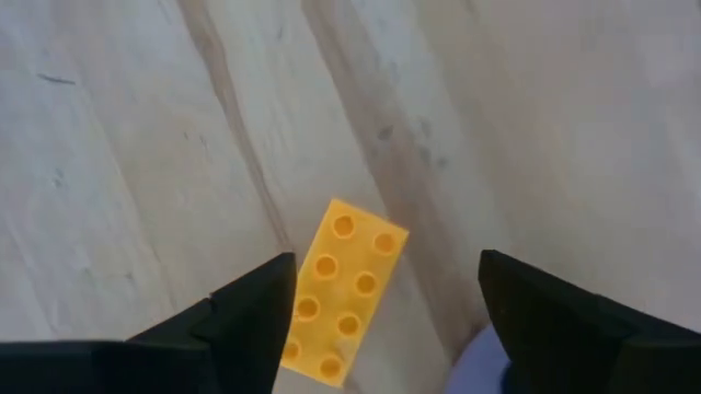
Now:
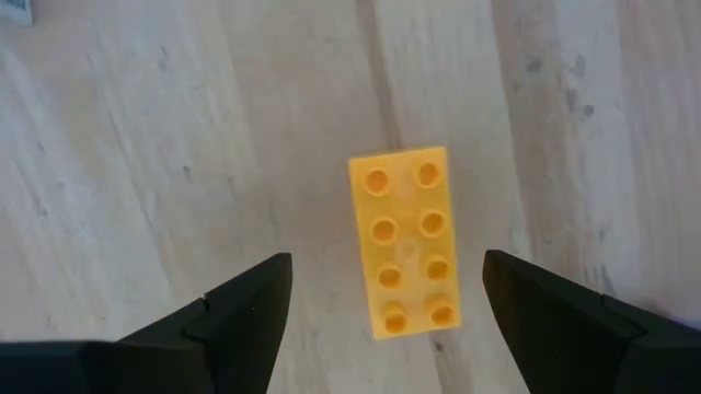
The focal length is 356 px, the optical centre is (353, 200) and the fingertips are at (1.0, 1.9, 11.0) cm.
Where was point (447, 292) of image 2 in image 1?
[343, 350]
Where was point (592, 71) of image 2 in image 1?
[437, 131]
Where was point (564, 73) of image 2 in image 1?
[414, 137]
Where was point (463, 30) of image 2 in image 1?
[319, 117]
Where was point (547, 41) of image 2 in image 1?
[393, 114]
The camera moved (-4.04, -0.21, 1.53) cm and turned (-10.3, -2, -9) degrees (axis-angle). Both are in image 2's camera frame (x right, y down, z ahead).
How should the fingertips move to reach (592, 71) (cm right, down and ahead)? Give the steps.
In image 1: (437, 131)
Lens distortion: small
Without the rotation = (437, 131) rotated by (10.3, 2, 9) degrees = (470, 77)
Shift in x = 470 - 592 = -122 px
Pixels from centre = 470 - 353 = 117 px
Depth = (focal length * move right - pixels from centre * move ahead) / shift = (356 * (-4.04) - 117 * 1.53) / (-122) = (-1438.24 - 179.01) / (-122) = -1617.25 / (-122) = 13.3 cm
Right of the camera = (x - centre x) * depth / focal length = (592 - 353) * 13.3 / 356 = 8.9 cm
Down from the camera = (y - centre y) * depth / focal length = (71 - 200) * 13.3 / 356 = -4.8 cm
Offset = (right, down, depth) - fingertips = (8.9, -4.8, 13.3) - (1.0, 1.9, 11.0) = (7.9, -6.7, 2.3) cm
Is that point where the fingertips would close? no
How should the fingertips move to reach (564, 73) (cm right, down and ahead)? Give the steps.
In image 1: (414, 137)
Lens distortion: small
Without the rotation = (414, 137) rotated by (10.3, 2, 9) degrees = (445, 80)
Shift in x = 445 - 564 = -119 px
Pixels from centre = 445 - 353 = 92 px
Depth = (focal length * move right - pixels from centre * move ahead) / shift = (356 * (-4.04) - 92 * 1.53) / (-119) = (-1438.24 - 140.76) / (-119) = -1579 / (-119) = 13.3 cm
Right of the camera = (x - centre x) * depth / focal length = (564 - 353) * 13.3 / 356 = 7.9 cm
Down from the camera = (y - centre y) * depth / focal length = (73 - 200) * 13.3 / 356 = -4.7 cm
Offset = (right, down, depth) - fingertips = (7.9, -4.7, 13.3) - (1.0, 1.9, 11.0) = (6.9, -6.6, 2.3) cm
Is that point where the fingertips would close? no
